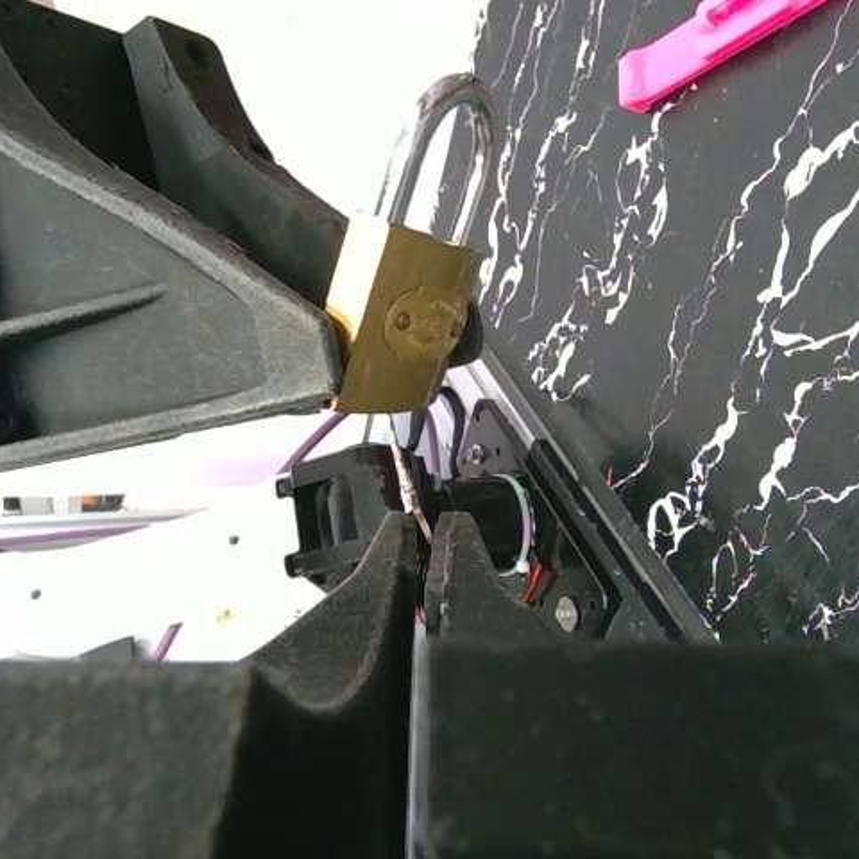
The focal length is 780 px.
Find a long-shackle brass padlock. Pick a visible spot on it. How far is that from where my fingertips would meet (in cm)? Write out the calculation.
Where the fingertips would meet: at (430, 529), depth ≈ 14.9 cm
Long-shackle brass padlock: at (405, 272), depth ≈ 12.4 cm
Forward = object depth - fingertip depth = 12.4 - 14.9 = -2.5 cm
Right of the fingertips ≈ -0.3 cm
Down from the fingertips ≈ -4.4 cm
Straight-line distance = √(forward² + right² + down²) = √((-2.5)² + (-0.3)² + (-4.4)²) = 5.1 cm
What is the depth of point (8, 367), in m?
0.146
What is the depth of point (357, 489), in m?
0.423
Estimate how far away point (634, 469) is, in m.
0.402
